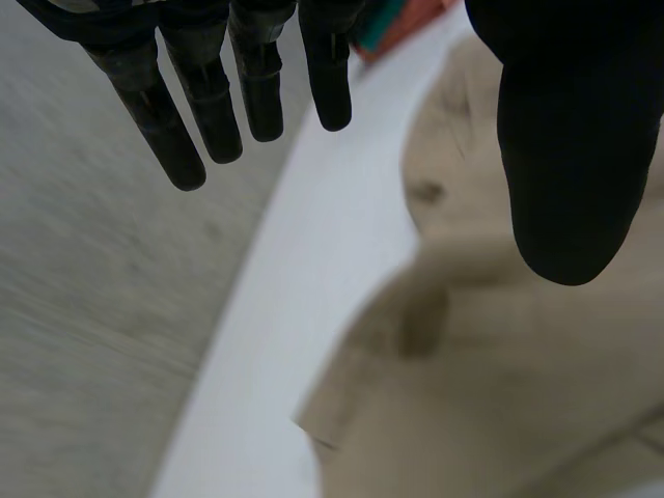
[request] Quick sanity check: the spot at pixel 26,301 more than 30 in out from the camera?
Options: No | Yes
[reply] No
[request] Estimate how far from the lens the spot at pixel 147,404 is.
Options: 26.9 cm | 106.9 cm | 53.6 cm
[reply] 53.6 cm
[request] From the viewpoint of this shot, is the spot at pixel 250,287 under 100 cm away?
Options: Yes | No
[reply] Yes
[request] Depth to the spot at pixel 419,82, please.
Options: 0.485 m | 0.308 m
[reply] 0.485 m
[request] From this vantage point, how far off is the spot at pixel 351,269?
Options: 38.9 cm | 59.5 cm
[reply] 38.9 cm
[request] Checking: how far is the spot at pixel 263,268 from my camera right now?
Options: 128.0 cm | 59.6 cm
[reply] 59.6 cm
